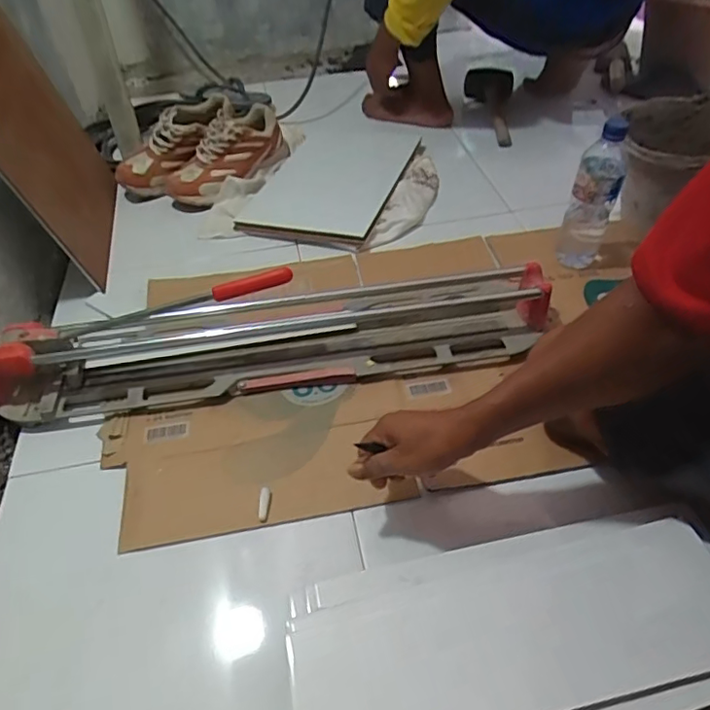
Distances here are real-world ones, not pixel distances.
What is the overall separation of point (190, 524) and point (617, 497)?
481 mm

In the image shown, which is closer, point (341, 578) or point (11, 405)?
point (341, 578)

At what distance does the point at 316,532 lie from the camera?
610 millimetres

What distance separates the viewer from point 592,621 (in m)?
0.48

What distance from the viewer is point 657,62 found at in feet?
4.76

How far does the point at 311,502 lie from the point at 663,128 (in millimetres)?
827

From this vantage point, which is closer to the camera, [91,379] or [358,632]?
[358,632]

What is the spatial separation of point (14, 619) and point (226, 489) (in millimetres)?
239

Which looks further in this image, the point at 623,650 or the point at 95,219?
the point at 95,219

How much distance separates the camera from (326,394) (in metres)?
0.74

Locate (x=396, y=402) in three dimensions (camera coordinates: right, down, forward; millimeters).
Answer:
(55, 62, 735)

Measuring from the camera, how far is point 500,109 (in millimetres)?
1412

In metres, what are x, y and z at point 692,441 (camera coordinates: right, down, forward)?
(0.311, 0.079, 0.513)

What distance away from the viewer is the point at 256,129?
1.16m

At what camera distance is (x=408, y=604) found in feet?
1.67

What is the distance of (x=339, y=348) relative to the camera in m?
0.78

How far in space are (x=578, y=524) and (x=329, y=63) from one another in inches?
67.82

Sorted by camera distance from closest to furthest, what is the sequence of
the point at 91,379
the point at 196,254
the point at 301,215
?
the point at 91,379 < the point at 196,254 < the point at 301,215

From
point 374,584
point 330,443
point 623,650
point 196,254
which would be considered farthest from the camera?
point 196,254

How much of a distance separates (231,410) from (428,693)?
1.345 feet

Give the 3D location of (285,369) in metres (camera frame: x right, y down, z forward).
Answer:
(-0.095, 0.019, 0.758)

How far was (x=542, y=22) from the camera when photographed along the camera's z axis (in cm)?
134.5

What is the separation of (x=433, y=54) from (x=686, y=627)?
1.23m
